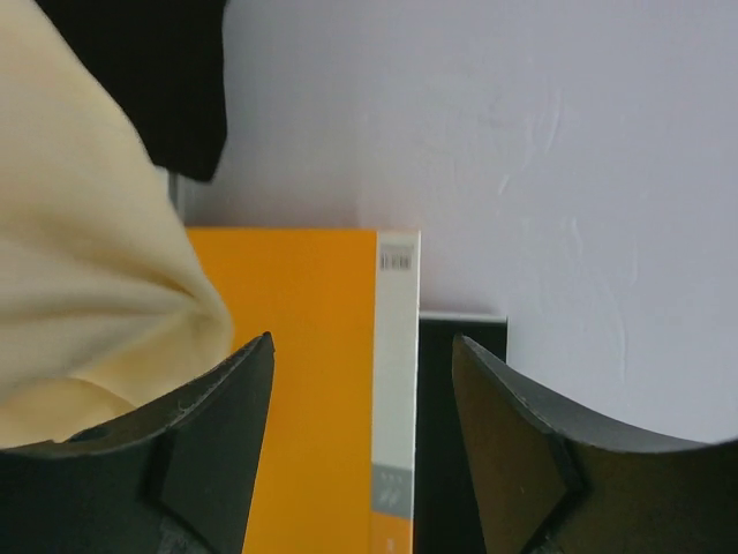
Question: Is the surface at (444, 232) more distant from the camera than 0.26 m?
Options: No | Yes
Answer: Yes

